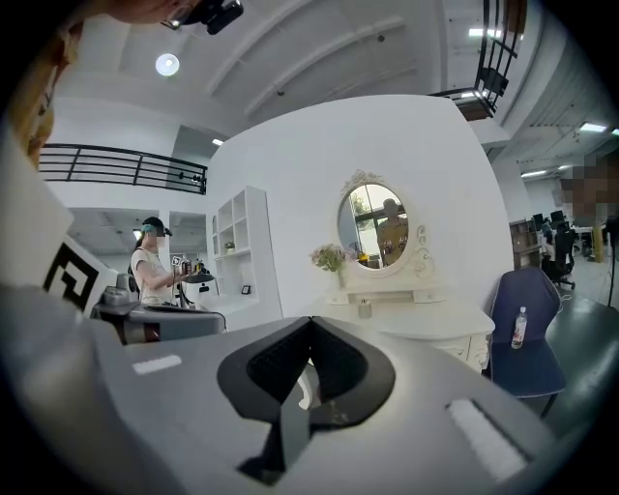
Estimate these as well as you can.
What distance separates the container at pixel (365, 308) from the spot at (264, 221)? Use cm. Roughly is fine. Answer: Roughly 123 cm
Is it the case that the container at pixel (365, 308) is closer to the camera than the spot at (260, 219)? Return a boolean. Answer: True
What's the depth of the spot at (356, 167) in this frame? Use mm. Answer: Roughly 918 mm
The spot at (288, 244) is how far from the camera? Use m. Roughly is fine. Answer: Roughly 1.32 m
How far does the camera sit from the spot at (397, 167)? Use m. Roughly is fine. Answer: Roughly 0.76 m
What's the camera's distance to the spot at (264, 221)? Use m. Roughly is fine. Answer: Roughly 1.46 m
